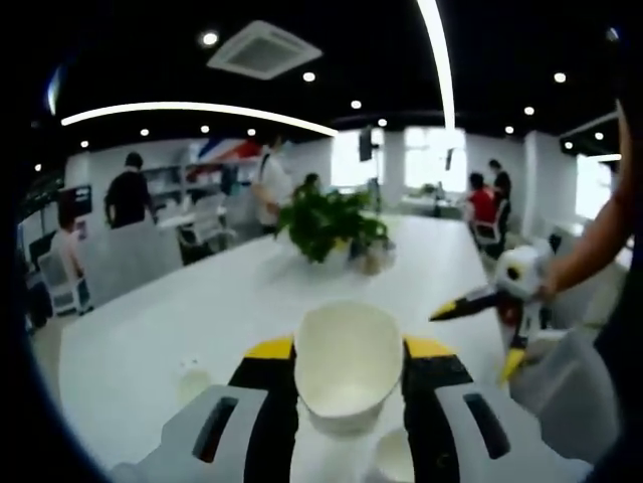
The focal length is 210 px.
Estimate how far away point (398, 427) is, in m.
0.23
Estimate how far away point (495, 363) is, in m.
0.30
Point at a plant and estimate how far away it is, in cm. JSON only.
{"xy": [323, 221], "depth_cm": 62.4}
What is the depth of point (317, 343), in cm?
10.4
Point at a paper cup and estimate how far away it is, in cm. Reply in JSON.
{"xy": [347, 341], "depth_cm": 10.8}
